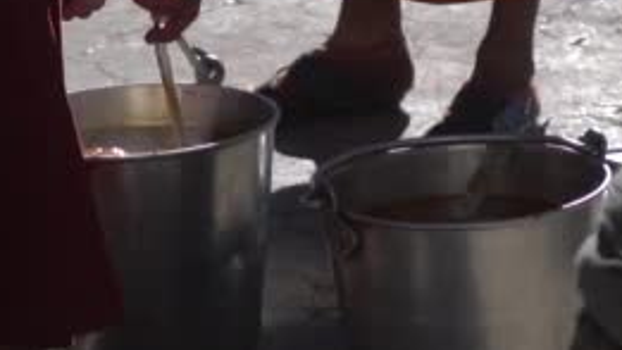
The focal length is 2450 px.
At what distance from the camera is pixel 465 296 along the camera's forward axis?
2.50 m

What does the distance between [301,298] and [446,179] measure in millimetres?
601

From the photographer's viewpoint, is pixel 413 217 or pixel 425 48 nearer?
pixel 413 217

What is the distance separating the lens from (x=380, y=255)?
8.30 feet

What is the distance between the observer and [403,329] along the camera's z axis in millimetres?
2542

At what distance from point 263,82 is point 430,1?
60 centimetres

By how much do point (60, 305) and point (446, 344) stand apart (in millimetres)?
404

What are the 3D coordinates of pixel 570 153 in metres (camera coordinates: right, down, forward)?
(0.28, -0.02, 2.64)

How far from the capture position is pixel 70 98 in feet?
9.61

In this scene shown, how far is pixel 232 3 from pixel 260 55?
0.34 meters

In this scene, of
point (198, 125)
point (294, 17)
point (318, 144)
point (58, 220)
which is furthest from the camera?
point (294, 17)

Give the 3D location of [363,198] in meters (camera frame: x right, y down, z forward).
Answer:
(0.06, 0.03, 2.66)

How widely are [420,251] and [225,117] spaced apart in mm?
542

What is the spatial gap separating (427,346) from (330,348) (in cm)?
57

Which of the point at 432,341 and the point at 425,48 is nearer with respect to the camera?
the point at 432,341

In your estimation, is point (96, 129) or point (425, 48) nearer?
point (96, 129)

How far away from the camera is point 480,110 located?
3.70 m

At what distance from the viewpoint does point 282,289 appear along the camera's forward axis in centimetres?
329

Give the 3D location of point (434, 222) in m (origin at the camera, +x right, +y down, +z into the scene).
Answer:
(0.13, 0.05, 2.54)

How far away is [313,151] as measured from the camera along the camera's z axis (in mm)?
3756

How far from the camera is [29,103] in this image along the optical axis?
98.1 inches

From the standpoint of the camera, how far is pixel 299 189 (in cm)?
363

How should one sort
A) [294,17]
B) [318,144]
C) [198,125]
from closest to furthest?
[198,125]
[318,144]
[294,17]
